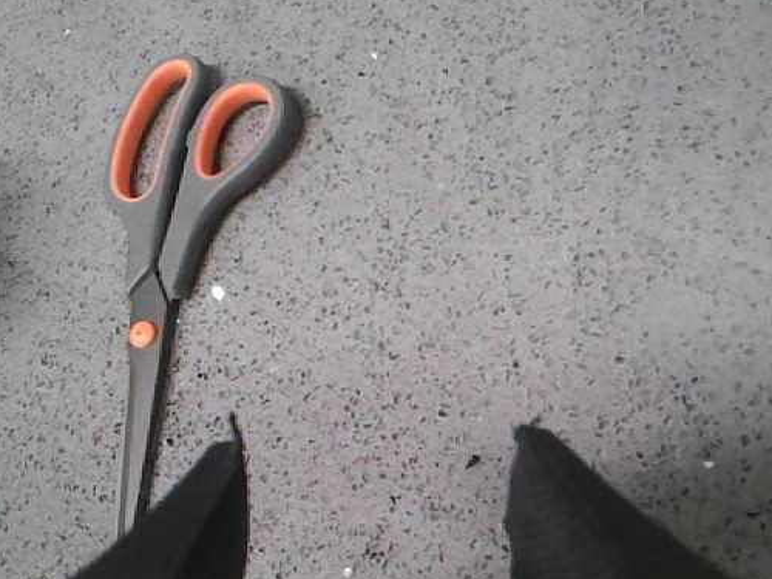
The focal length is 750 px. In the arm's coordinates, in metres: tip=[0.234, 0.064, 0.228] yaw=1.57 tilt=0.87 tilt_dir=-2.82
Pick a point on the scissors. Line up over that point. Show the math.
Scissors: at (172, 220)
Going straight down, the gripper lands at: (528, 559)
Error right in the picture: about -0.116 m
Error up in the picture: about 0.127 m
Picture right, in the arm's axes = (cos(yaw), sin(yaw)) = (cos(1.57), sin(1.57)) = (0.001, 1.000)
Picture up, in the arm's axes = (-sin(yaw), cos(yaw)) = (-1.000, 0.001)
Move = error right * picture right + error up * picture up = -0.116 * (0.001, 1.000) + 0.127 * (-1.000, 0.001) = (-0.127, -0.116) m
Target = tip + move = (0.234, 0.064) + (-0.127, -0.116) = (0.107, -0.052) m
Length of the move = sqrt((-0.127)^2 + (-0.116)^2) = 0.172 m
Lined up to begin with (within 0.02 m)? 0.172 >= 0.02, so no
